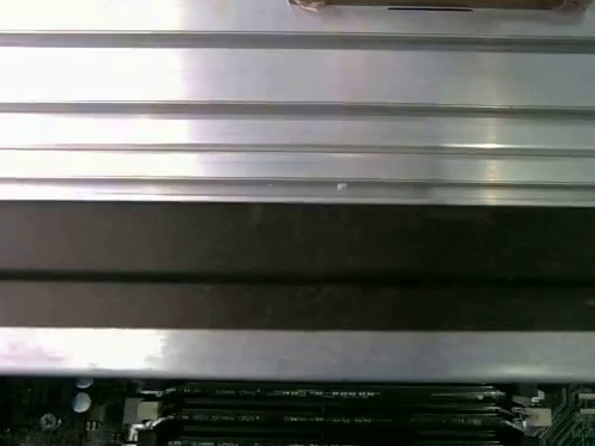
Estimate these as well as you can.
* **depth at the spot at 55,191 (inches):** 9.6
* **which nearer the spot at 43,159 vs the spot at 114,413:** spot at 114,413
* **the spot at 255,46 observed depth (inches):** 9.9
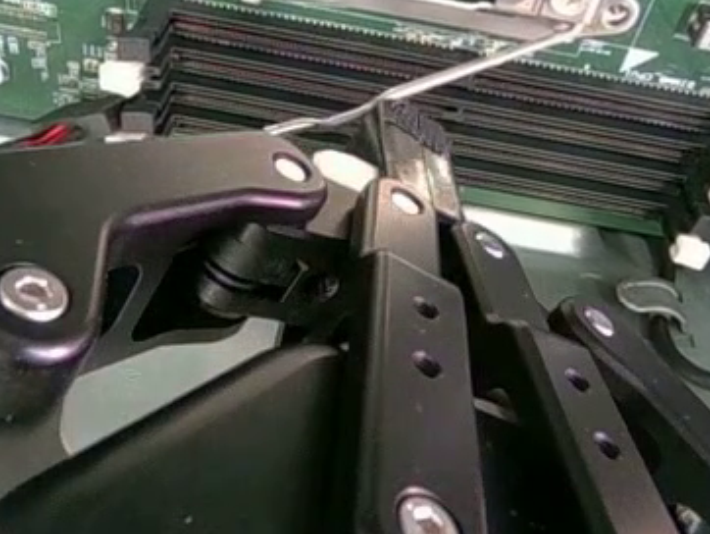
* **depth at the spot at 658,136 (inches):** 7.3
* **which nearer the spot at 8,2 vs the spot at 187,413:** spot at 187,413
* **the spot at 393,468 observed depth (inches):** 2.8
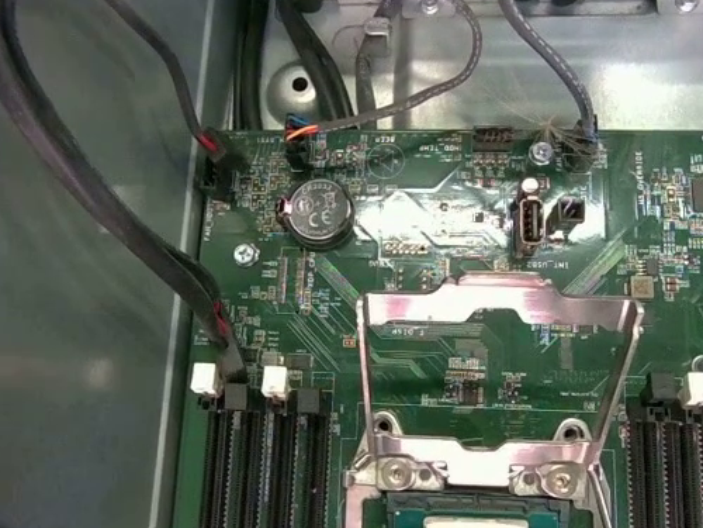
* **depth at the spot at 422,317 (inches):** 4.8
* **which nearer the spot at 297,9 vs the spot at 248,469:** spot at 248,469
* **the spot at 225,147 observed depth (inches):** 6.7
